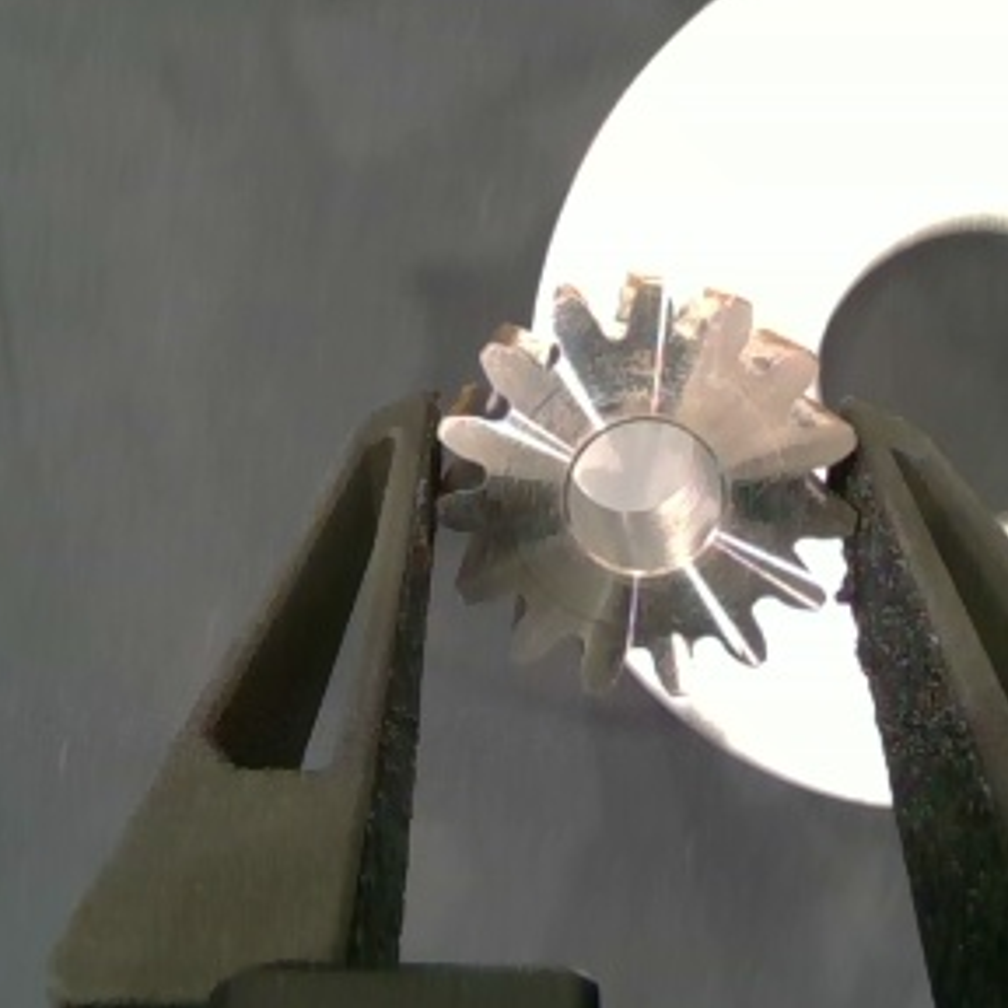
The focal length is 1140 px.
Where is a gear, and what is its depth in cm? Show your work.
Pixel: (652, 449)
Endpoints: (645, 281), (645, 649)
Apparent span = 649 - 281 = 368 px
True span ~ 3.7 cm
Distance = focal length * true span / apparent span = 1140 * 3.7 / 368 = 11.5 cm
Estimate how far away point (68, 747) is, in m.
0.191
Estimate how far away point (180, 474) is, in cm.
18.2
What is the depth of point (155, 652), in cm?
18.8
